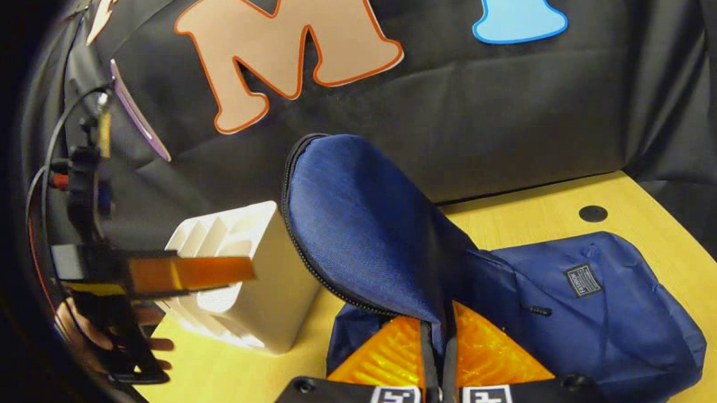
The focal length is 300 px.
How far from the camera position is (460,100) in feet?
1.480

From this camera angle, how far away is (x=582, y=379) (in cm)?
5.3

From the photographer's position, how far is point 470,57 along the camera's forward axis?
40.4 cm

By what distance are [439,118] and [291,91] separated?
0.864 feet

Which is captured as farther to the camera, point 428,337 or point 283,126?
point 283,126

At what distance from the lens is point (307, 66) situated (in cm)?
44.4

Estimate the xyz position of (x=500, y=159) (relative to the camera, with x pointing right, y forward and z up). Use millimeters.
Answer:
(262, 505, 94)

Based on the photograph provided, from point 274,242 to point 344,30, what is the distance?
401 mm

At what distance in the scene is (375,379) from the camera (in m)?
0.082

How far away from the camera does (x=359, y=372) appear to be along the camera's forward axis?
87 mm

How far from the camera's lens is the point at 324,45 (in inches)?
16.53

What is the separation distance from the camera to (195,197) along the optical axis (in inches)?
26.72

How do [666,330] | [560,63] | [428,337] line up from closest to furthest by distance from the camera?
[428,337] < [666,330] < [560,63]

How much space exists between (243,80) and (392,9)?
0.286 metres

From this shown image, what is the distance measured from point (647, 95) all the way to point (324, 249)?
2.143 feet

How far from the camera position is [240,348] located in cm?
48.6

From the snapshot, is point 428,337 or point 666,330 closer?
point 428,337

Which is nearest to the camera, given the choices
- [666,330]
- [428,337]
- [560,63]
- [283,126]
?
[428,337]

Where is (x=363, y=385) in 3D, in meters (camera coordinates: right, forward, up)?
(-0.003, 0.073, -0.062)

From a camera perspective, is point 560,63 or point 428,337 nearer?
point 428,337

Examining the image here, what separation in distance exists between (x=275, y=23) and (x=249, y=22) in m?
0.053

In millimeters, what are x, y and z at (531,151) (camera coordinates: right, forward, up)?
(321, 482, 111)

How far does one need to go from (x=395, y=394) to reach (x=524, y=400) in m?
0.037
